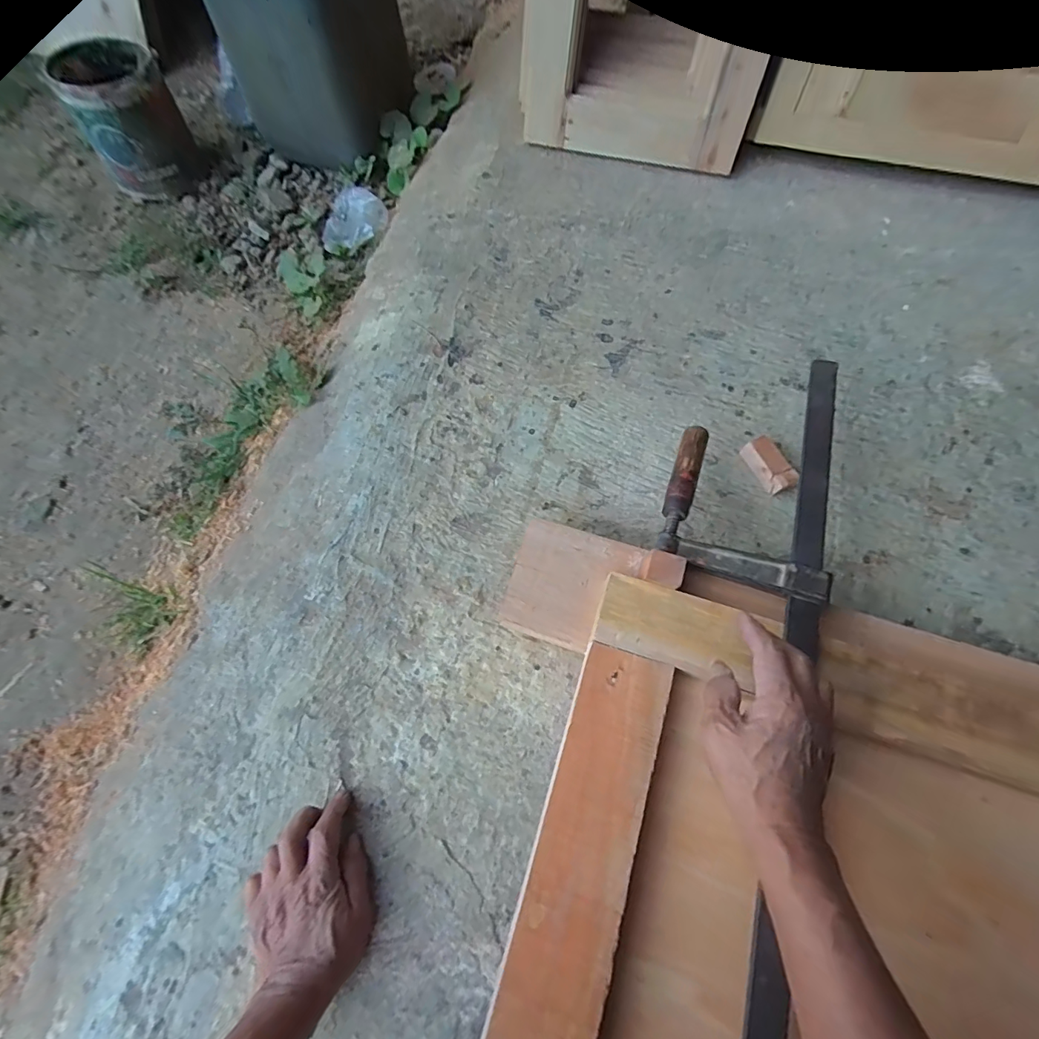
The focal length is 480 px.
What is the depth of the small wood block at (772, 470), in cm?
59.4
